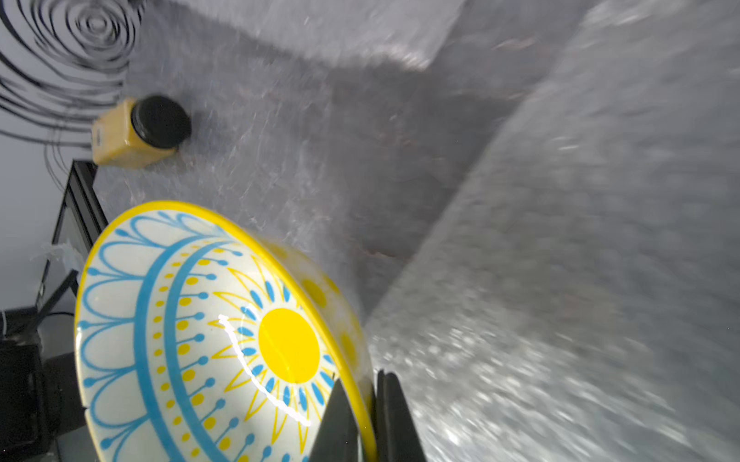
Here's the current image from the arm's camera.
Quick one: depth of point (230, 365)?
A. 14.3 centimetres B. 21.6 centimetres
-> A.
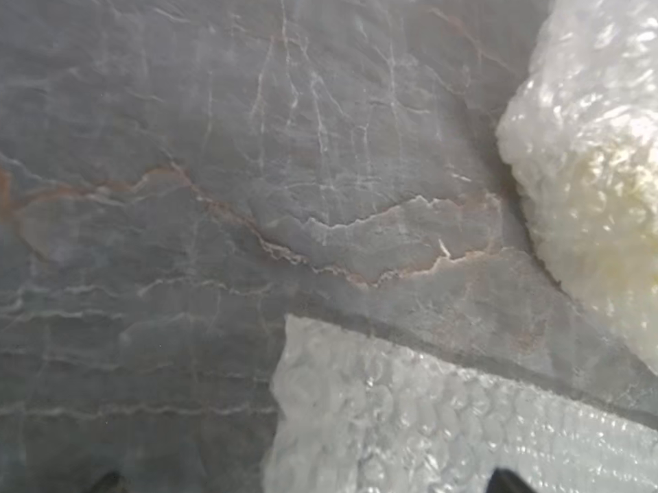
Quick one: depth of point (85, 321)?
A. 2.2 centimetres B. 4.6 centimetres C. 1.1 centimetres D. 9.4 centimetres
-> D.
